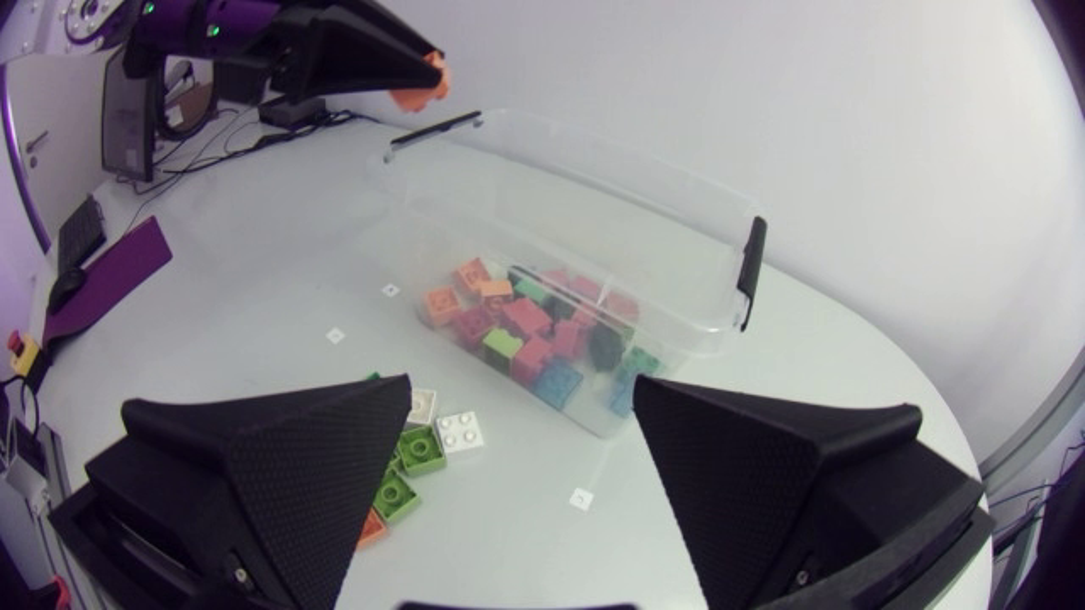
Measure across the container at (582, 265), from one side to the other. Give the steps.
Real size ≈ 24.1 cm
Edges: (504, 381), (604, 140)
Size in pixels = √((604 - 504)² + (381 - 140)²) = 261 px
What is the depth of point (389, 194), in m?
0.252
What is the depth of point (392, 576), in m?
0.204
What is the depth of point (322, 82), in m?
0.143
